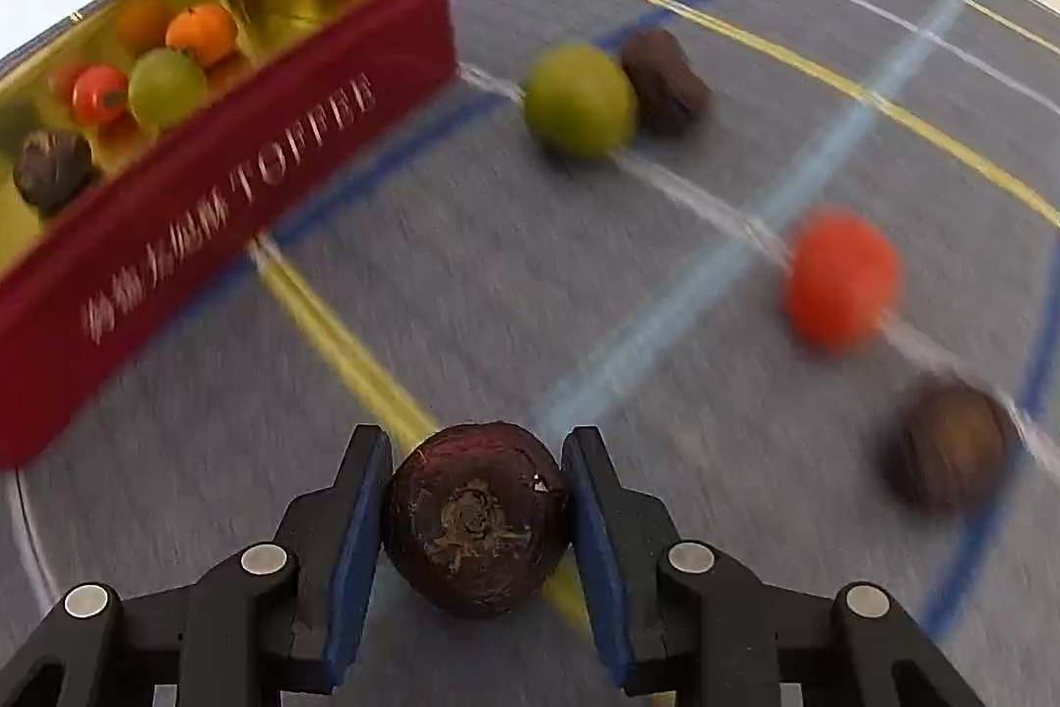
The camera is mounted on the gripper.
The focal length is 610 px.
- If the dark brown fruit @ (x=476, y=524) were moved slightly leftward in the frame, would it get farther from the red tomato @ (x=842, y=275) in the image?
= yes
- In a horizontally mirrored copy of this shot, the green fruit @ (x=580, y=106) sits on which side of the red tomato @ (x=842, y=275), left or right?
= right
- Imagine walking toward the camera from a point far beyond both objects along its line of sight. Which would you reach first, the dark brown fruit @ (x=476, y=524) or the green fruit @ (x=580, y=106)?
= the green fruit
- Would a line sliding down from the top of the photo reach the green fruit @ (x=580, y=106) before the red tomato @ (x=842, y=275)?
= yes
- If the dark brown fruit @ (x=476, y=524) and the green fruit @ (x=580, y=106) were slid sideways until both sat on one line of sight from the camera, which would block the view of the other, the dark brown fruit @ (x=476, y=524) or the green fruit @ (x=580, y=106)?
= the dark brown fruit
